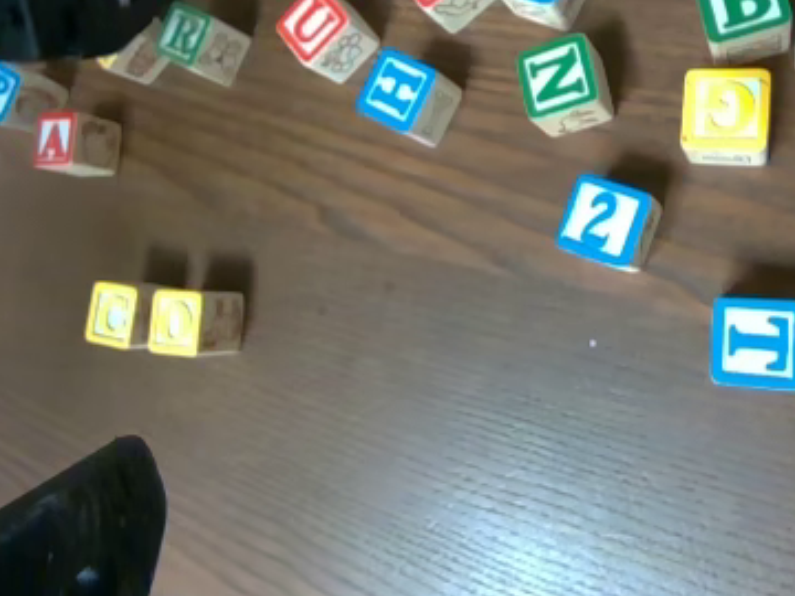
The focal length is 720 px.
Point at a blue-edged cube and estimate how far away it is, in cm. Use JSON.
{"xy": [758, 325], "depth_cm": 24.6}
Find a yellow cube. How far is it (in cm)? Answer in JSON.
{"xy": [723, 93], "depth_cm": 26.0}
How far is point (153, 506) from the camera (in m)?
0.095
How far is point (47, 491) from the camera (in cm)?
7.8
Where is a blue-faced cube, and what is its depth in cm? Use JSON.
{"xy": [610, 210], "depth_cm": 27.0}
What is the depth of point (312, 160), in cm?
35.6
